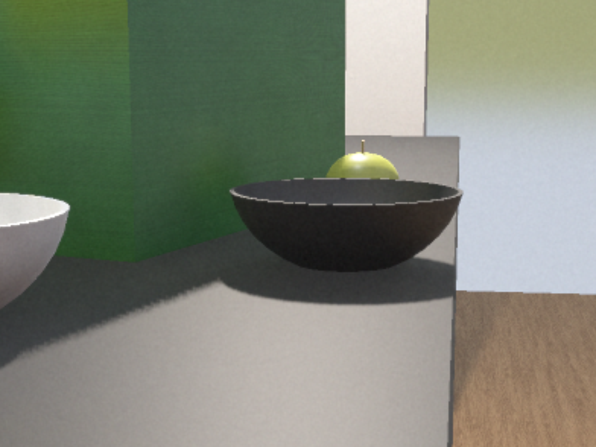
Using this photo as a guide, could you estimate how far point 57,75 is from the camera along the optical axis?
2.633 feet

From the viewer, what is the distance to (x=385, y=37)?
8.794ft

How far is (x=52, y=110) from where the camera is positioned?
0.808m

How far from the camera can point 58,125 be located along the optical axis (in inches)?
31.80

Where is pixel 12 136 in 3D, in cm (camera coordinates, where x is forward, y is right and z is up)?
(82.5, -20.2, 6.2)

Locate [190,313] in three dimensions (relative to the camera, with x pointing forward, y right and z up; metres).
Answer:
(0.638, -0.059, -0.050)

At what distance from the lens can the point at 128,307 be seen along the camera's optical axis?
2.144 feet

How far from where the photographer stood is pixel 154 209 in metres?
0.816

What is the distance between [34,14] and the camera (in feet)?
2.637

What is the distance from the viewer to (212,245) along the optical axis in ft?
2.847

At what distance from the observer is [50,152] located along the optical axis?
81.4 centimetres
